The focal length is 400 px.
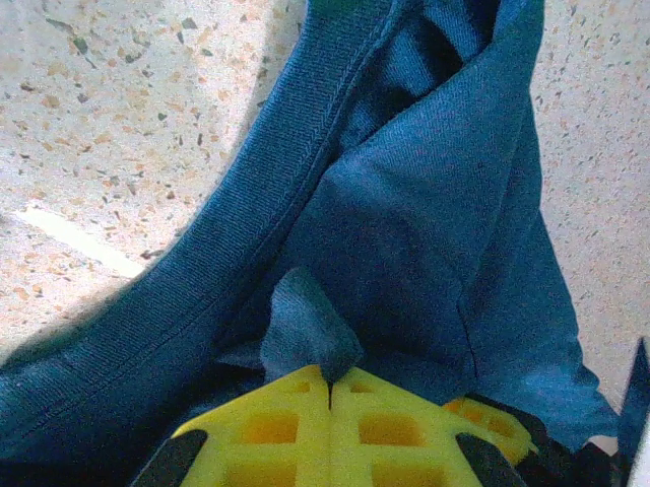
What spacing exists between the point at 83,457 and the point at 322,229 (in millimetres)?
122

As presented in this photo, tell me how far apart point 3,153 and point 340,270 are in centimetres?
10.3

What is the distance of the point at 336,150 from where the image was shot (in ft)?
0.415

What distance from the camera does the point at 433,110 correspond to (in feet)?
0.384

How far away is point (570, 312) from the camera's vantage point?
0.813 ft

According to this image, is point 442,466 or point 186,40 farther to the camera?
point 186,40

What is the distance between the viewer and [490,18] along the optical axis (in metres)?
0.116

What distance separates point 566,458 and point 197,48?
0.649 ft

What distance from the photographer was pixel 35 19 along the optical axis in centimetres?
8.2

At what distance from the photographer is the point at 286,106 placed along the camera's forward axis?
11.2 cm

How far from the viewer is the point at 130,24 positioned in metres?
0.089

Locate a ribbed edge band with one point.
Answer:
(254, 233)

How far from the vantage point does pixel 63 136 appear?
3.73 inches

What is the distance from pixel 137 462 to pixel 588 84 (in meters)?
0.245

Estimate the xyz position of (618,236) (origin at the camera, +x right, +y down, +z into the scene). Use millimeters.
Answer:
(190, -4, 253)

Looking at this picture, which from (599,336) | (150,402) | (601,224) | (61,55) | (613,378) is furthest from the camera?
(613,378)

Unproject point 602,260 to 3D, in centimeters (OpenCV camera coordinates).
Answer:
(18.6, 1.2, 26.2)

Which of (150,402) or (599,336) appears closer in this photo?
(150,402)
